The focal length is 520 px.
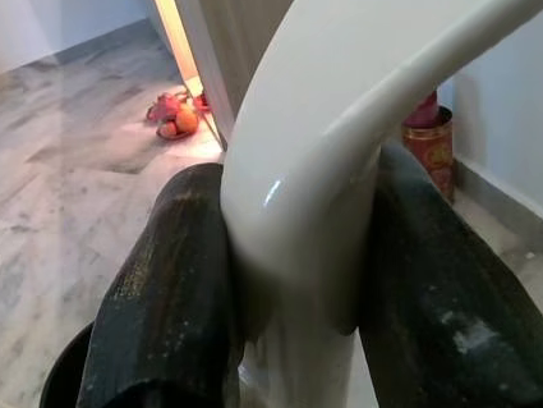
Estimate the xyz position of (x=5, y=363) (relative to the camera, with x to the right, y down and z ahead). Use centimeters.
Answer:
(-60.4, 36.3, 113.6)

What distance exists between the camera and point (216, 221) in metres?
0.071

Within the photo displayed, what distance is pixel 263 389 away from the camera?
0.093 meters

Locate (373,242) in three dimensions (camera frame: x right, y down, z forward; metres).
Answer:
(0.014, 0.005, 0.071)

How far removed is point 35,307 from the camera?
1260 millimetres

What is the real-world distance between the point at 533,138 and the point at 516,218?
0.617 ft

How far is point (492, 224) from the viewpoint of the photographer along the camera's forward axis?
113.9cm

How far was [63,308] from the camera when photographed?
48.59 inches

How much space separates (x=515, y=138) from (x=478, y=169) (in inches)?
5.69

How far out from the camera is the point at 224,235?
0.071 metres

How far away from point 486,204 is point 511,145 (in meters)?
0.182

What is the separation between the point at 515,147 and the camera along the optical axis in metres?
1.014

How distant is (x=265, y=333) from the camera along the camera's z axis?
0.079m

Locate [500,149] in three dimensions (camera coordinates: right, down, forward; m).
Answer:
(0.446, -0.109, 1.053)

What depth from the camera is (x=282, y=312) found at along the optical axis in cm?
7.4
